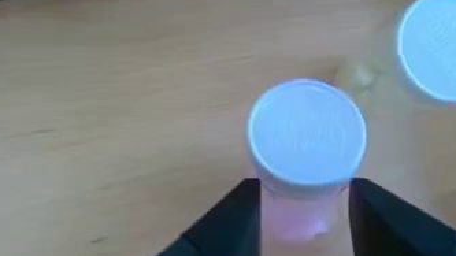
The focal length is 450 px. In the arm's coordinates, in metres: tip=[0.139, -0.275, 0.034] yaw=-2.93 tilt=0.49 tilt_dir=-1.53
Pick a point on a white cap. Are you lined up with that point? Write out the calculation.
White cap: pixel (307, 128)
Going straight down, the gripper lands at: (312, 199)
Gap right in the picture ≈ -0.004 m
Gap up in the picture ≈ 0.016 m
Picture right, in the arm's axes = (cos(yaw), sin(yaw)) = (cos(-2.93), sin(-2.93)) = (-0.978, -0.210)
Picture up, in the arm's axes = (-sin(yaw), cos(yaw)) = (0.210, -0.978)
Move = gap right * picture right + gap up * picture up = -0.004 * (-0.978, -0.210) + 0.016 * (0.210, -0.978) = (0.007, -0.015) m
New position = tip + move = (0.139, -0.275) + (0.007, -0.015) = (0.146, -0.290) m
Length of the move = sqrt(0.007^2 + (-0.015)^2) = 0.017 m
Lined up (within 0.02 m)? 0.017 < 0.02, so yes
